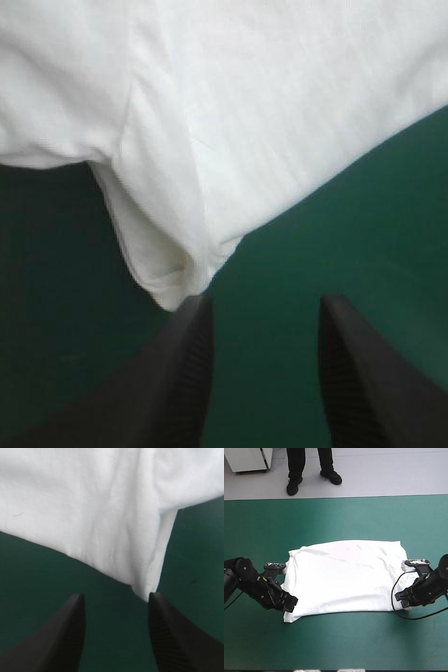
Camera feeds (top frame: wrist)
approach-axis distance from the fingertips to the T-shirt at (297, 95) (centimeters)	8.0
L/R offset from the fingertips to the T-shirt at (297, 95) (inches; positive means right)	+0.5
